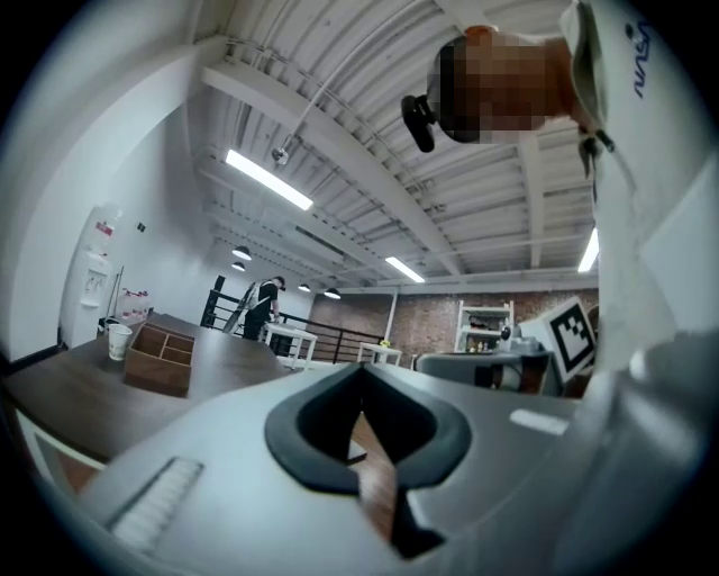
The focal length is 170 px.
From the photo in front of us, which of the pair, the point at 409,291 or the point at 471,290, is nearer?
the point at 471,290

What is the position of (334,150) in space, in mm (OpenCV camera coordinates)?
(-157, -850, 912)

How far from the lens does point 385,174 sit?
3.824 feet

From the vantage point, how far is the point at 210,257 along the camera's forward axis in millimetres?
2678

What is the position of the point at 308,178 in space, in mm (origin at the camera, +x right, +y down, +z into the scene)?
(-497, -1037, 1479)

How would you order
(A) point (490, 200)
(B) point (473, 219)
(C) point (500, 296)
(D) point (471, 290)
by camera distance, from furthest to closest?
1. (D) point (471, 290)
2. (C) point (500, 296)
3. (B) point (473, 219)
4. (A) point (490, 200)

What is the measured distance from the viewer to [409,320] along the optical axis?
278.9 centimetres

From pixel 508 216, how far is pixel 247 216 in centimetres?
341.7

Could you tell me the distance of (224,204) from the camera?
6.757 feet

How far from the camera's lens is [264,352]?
69.0 centimetres

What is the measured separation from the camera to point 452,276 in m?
2.30

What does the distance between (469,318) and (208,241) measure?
4.67m

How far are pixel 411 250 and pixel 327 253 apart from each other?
1290 mm

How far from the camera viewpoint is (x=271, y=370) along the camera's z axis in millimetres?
509

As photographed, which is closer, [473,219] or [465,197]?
[465,197]

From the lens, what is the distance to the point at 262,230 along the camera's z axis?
2.55 meters

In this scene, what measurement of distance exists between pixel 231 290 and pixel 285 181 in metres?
2.88

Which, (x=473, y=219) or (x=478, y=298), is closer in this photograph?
(x=473, y=219)

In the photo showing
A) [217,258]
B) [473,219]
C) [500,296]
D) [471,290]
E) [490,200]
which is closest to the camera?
[490,200]

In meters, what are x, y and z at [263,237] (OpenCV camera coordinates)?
(-1.598, -0.766, 2.576)

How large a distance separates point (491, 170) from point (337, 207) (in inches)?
60.11

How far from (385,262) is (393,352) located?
4.874 ft

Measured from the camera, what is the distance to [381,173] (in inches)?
44.71
